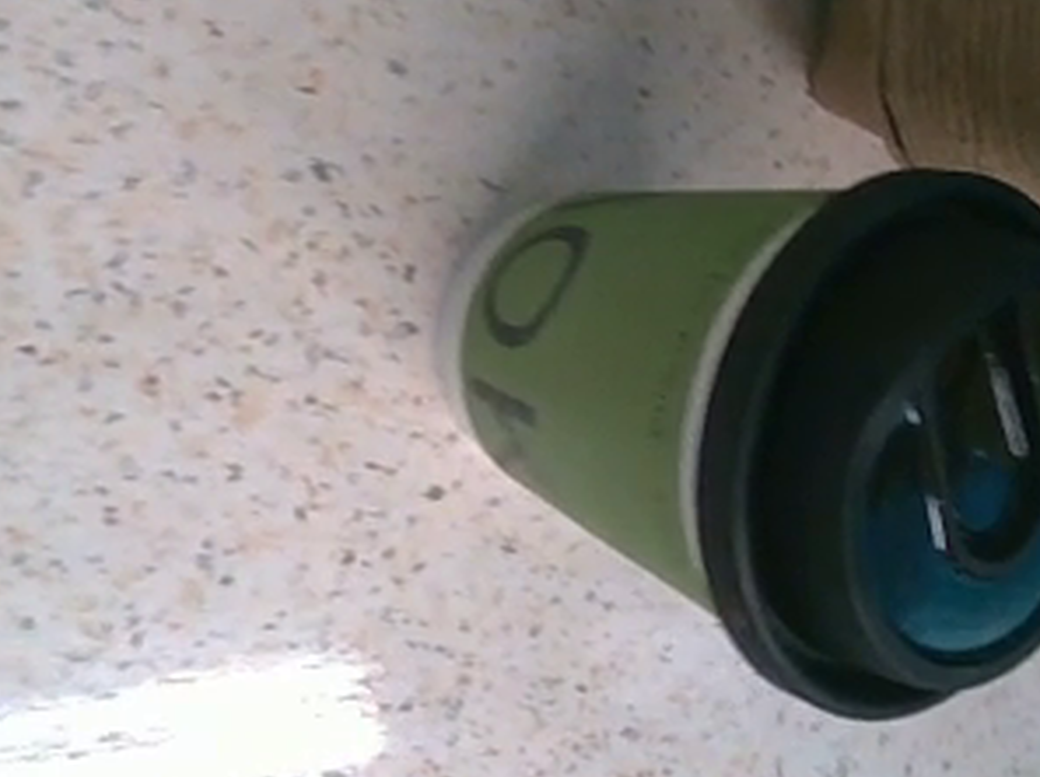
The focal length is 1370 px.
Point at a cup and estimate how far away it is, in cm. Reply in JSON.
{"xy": [831, 411], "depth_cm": 19.0}
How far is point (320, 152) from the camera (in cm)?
26.8
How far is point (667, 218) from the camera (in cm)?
23.9
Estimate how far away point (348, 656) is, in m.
0.283
